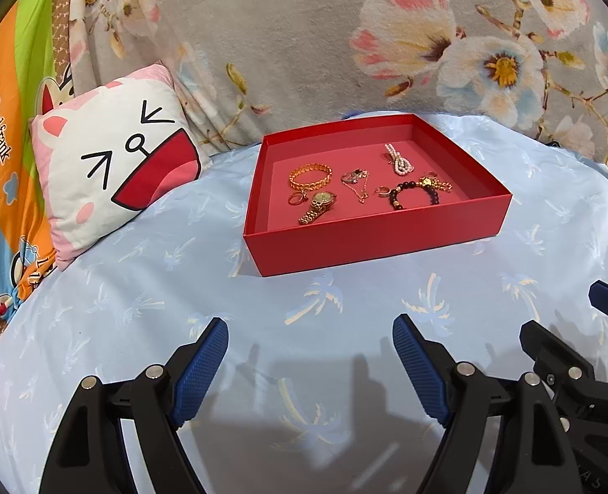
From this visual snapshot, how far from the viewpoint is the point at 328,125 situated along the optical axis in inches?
14.07

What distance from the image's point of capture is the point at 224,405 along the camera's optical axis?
5.22 inches

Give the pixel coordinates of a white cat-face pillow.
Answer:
[113, 174]

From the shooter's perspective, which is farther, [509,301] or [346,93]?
[346,93]

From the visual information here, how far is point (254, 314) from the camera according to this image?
0.190 meters

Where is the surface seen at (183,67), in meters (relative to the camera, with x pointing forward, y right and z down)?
(0.405, -0.261, -0.385)

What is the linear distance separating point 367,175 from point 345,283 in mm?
173

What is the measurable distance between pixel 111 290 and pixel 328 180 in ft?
0.988

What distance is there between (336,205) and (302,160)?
134 millimetres

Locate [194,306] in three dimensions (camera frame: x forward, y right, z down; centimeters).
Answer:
(20.4, -9.6, 5.1)

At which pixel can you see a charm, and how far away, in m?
(356,182), 0.308 m

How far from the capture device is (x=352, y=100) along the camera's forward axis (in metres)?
0.399

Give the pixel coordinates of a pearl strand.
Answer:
(398, 164)

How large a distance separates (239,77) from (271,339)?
1.478 ft

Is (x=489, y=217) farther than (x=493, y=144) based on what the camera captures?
No

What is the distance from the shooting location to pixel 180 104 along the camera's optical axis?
1.606 ft

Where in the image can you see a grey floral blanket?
(392,49)

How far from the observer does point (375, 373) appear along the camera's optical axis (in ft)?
0.450

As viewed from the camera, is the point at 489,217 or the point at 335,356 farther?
the point at 489,217

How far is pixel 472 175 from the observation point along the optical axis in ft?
0.763

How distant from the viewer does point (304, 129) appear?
36.0 cm

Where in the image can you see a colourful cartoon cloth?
(5,145)

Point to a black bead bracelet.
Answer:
(413, 193)
